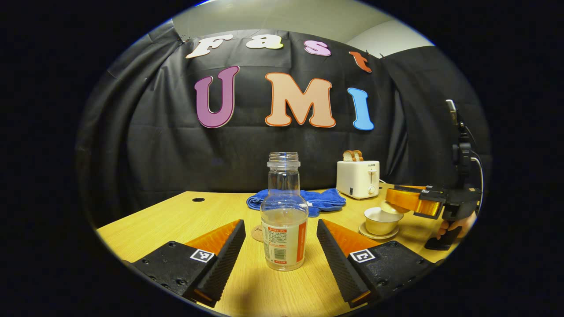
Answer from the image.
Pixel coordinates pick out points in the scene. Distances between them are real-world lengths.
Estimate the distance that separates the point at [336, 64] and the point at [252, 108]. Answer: 60.2 cm
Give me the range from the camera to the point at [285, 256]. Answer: 14.6 cm
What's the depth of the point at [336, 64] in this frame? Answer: 60.0 cm
